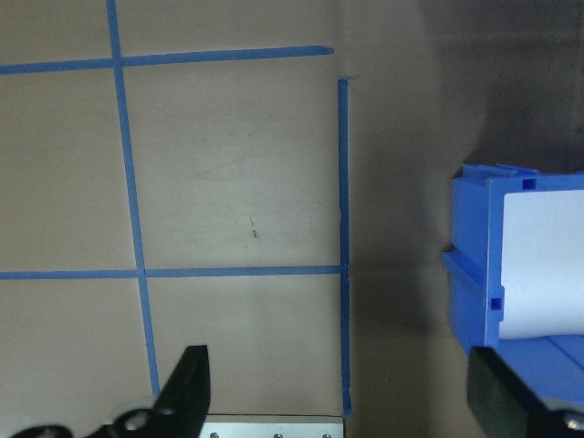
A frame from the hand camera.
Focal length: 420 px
### Please estimate how far the spot at pixel x=95, y=265 lies from the spot at pixel x=131, y=279. I need it in inches.
1.9

### Depth estimate for the spot at pixel x=131, y=279, please. I need it in inches.
19.9

### Tell me the distance between the spot at pixel x=94, y=373 and the spot at pixel x=562, y=244. I need it in inches.
22.5

### Looking at this photo, would you say the spot at pixel x=560, y=288 is nearer to the camera than the spot at pixel x=94, y=397? True or false?
True

### depth of the spot at pixel x=221, y=222
I need it in inches.
19.1

### What distance separates the spot at pixel x=95, y=265 from the camera? I need it in inches.
19.9

### Give the depth of the spot at pixel x=562, y=244 relative to the camera. I need it in inches.
17.4

### Could you estimate how far the spot at pixel x=94, y=373 is from the camera? I need it in inches.
21.1

